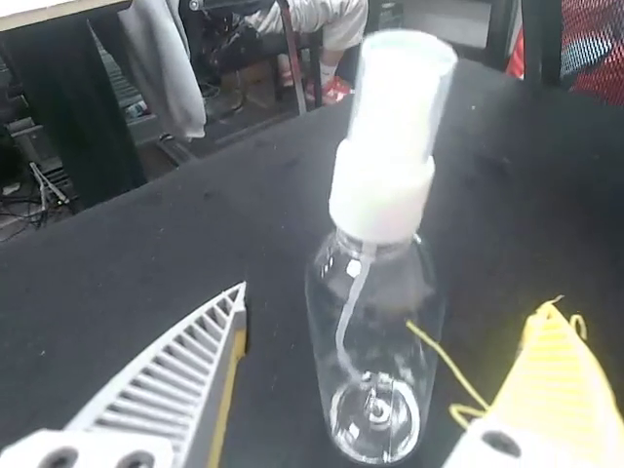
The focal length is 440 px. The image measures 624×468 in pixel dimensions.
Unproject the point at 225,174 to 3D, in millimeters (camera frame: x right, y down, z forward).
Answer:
(-64, -46, 374)

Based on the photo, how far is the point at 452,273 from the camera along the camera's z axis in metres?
0.248

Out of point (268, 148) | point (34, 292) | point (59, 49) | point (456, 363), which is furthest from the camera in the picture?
point (59, 49)

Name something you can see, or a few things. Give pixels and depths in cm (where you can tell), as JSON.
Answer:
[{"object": "black table", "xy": [147, 263], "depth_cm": 29.3}, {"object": "dip tube", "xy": [350, 302]}]

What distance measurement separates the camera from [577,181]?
0.297 m

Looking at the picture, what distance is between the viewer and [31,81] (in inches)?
45.45

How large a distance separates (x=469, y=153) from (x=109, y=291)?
27.4 cm

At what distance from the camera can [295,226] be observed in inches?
11.94

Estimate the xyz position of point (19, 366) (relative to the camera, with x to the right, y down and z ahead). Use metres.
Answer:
(-0.152, 0.074, 0.239)

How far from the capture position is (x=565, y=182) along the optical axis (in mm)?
297

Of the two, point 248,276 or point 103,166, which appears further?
point 103,166

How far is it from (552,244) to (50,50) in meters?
1.270

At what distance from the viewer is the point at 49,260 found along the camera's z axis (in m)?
0.310

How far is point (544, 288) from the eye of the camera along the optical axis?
0.762 ft

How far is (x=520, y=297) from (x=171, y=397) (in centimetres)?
19.7

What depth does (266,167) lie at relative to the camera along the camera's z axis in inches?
14.74

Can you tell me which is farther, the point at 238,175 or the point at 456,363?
the point at 238,175

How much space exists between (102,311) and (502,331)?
0.721 ft
